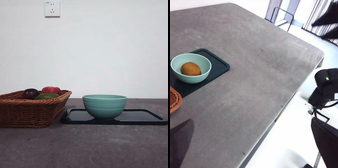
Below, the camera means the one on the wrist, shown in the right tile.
Side to side, the width of the tan fruit at (191, 68) is about 2in.
The distance between the lens and the teal bowl at (194, 78) is 20in.
